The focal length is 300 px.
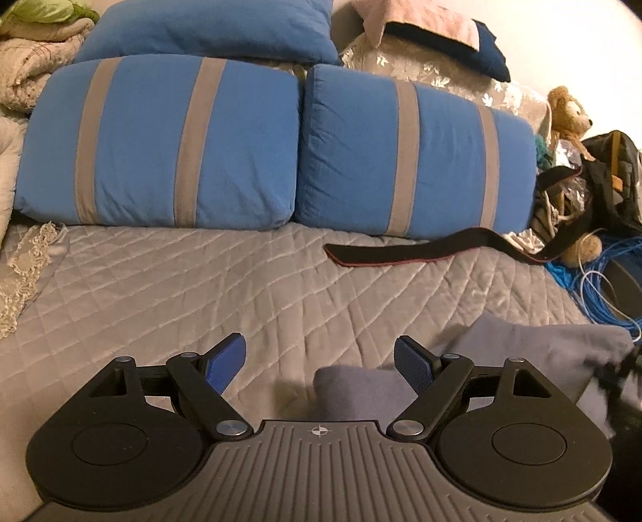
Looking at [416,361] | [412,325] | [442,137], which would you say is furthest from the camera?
[442,137]

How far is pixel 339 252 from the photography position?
0.49m

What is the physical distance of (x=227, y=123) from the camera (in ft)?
1.50

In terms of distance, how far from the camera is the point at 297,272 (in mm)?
434

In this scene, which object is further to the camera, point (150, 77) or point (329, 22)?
point (329, 22)

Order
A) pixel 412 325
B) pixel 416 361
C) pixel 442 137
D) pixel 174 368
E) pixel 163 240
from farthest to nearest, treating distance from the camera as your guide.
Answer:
pixel 442 137 > pixel 163 240 > pixel 412 325 > pixel 416 361 > pixel 174 368

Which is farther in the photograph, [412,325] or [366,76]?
[366,76]

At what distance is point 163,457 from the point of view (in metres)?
0.05

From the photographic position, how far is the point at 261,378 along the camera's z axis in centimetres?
27.3

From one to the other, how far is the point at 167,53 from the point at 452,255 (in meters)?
0.73

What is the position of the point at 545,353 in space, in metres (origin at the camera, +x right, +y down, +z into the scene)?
(0.314, 0.115, 0.312)

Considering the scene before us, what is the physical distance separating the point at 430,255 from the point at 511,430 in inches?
20.17

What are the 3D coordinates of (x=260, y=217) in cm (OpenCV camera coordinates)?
(-10.3, -9.3, 51.8)

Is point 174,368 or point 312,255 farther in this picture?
point 312,255

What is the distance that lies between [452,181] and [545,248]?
314 millimetres

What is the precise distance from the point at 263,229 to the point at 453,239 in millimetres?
370

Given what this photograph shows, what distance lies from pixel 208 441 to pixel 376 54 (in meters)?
0.74

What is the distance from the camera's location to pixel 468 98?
2.015 feet

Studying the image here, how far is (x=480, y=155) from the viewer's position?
547mm

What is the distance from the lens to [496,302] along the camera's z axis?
0.44 meters

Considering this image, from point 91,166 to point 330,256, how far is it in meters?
0.46

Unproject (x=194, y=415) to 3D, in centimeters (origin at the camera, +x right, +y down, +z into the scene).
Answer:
(-3.3, 3.8, 6.7)

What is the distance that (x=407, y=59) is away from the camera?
0.56 m
